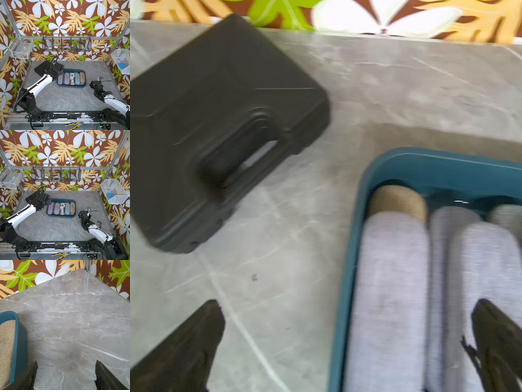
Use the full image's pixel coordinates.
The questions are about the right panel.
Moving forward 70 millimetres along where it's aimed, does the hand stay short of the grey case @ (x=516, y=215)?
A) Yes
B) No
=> A) Yes
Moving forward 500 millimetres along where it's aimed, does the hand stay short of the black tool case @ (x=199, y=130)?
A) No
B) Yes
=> A) No
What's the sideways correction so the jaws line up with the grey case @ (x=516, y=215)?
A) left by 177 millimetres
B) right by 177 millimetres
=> B) right by 177 millimetres
